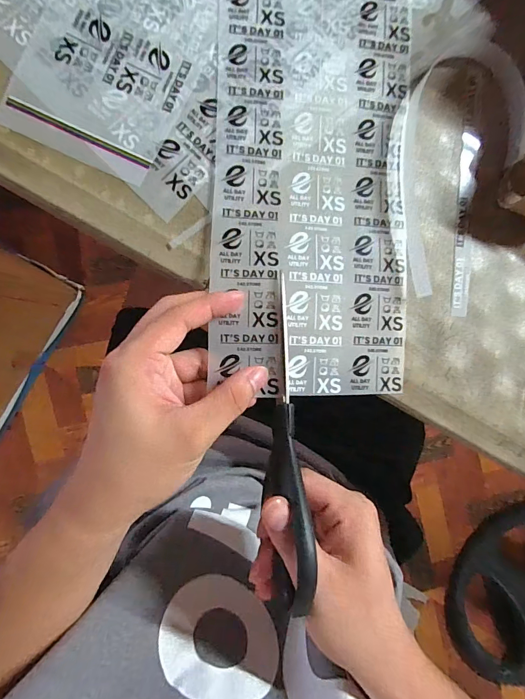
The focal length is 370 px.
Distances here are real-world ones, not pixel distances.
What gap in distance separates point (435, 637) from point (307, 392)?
127.0cm

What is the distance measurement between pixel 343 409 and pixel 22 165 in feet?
1.197

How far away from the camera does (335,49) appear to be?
24.1 centimetres

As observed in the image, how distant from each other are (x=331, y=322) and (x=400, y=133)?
0.144 m

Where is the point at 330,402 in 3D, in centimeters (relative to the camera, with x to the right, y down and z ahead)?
(8.0, 6.0, 43.2)

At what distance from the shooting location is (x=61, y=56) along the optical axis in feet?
0.746

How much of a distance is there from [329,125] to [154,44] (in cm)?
12.4

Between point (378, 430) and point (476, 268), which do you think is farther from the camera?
point (378, 430)

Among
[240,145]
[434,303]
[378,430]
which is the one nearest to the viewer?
[240,145]

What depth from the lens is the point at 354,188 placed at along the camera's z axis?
24.8 centimetres

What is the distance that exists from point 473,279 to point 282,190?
0.153 meters

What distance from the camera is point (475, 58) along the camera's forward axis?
252mm

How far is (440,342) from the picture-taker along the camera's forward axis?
10.33 inches

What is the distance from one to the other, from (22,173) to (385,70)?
0.813 ft

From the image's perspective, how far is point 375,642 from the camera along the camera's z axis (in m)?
0.202

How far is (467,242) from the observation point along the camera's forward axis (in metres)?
0.263

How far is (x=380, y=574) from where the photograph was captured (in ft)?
0.705

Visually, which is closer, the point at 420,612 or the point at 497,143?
the point at 497,143

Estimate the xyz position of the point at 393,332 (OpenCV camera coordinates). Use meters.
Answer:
(0.090, -0.012, 0.253)

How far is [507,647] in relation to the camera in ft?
3.720

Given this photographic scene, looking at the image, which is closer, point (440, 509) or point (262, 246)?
point (262, 246)

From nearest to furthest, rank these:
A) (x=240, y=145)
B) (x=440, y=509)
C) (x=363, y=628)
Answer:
(x=363, y=628)
(x=240, y=145)
(x=440, y=509)

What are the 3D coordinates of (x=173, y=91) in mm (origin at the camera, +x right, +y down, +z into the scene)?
(-57, -167, 234)
